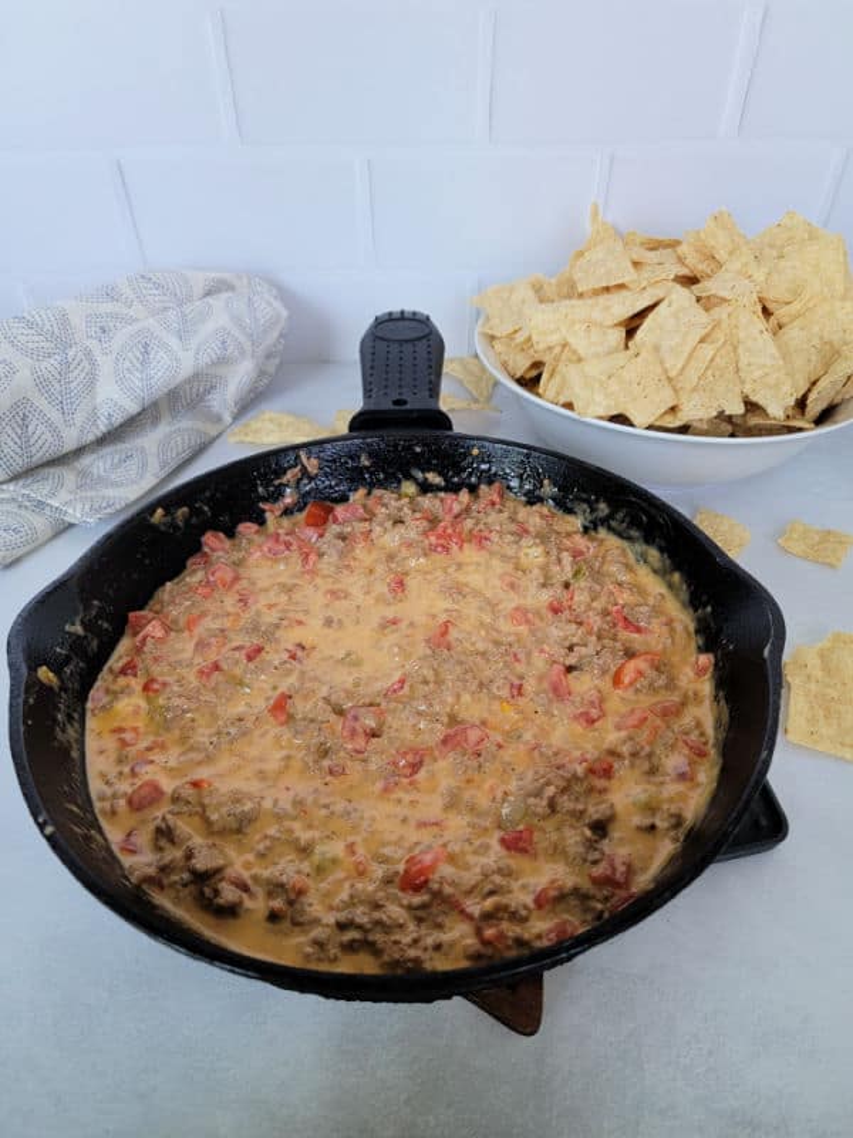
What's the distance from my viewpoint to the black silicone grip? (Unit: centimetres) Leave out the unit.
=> 58.2
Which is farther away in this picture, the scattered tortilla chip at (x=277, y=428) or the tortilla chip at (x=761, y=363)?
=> scattered tortilla chip
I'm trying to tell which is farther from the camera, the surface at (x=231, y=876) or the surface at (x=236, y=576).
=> surface at (x=236, y=576)
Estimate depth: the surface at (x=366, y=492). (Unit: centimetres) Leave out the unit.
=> 59.5
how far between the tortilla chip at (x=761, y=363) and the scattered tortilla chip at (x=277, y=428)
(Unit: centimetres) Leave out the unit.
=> 29.2
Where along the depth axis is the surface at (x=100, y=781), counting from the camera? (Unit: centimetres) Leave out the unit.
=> 46.0
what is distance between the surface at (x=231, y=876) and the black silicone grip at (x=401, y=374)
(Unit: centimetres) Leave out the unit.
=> 28.4
